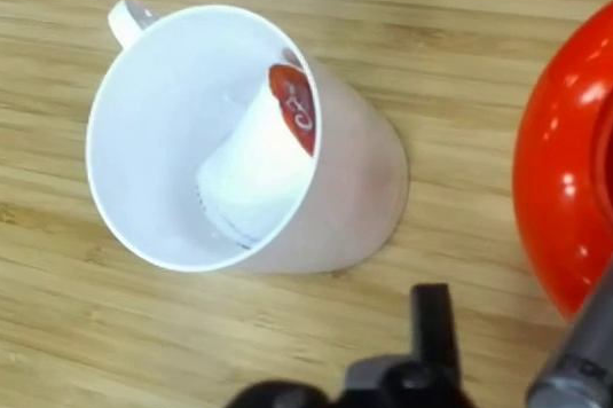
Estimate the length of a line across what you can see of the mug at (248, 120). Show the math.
Physical size ≈ 6.9 cm
Endpoints: (243, 271), (252, 13)
Size in pixels = √((252 − 243)² + (271 − 13)²) = 258 px
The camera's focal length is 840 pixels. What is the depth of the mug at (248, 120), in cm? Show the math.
Distance = focal length × physical size ÷ size in pixels = 840 × 6.9 ÷ 258 = 22.5 cm
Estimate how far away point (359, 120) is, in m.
0.25
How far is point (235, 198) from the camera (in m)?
0.26
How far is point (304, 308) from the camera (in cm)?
30.1
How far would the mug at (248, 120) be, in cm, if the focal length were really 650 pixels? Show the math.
Distance = focal length × physical size ÷ size in pixels = 650 × 6.9 ÷ 258 = 17.4 cm
